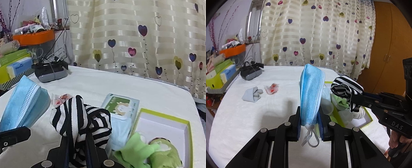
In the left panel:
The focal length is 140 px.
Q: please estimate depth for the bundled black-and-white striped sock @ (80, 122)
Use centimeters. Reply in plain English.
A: 10.7 cm, roughly.
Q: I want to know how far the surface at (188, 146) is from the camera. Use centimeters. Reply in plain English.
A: Its depth is about 25.8 cm.
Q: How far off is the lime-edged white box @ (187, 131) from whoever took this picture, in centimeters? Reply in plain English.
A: 30.1 cm from the camera.
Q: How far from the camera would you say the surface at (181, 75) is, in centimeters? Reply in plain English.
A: It's about 71.4 cm away.
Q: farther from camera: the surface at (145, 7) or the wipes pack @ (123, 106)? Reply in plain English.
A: It's the surface at (145, 7).
